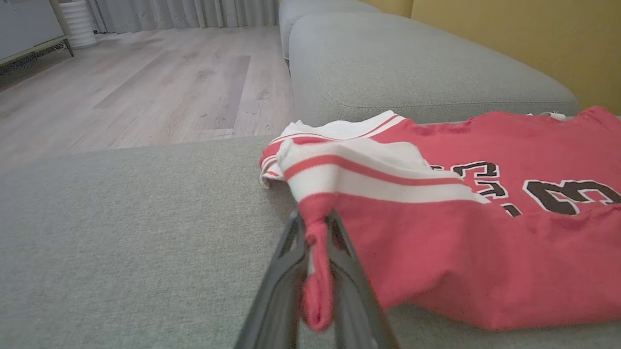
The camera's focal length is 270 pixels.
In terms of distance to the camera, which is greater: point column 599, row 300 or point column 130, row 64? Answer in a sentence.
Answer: Of the two, point column 599, row 300 and point column 130, row 64, the farther is point column 130, row 64.
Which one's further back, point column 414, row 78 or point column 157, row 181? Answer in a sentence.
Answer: Looking at point column 414, row 78 and point column 157, row 181, the one further back is point column 414, row 78.
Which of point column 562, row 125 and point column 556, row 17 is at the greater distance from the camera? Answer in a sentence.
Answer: As for point column 562, row 125 and point column 556, row 17, the farther away is point column 556, row 17.
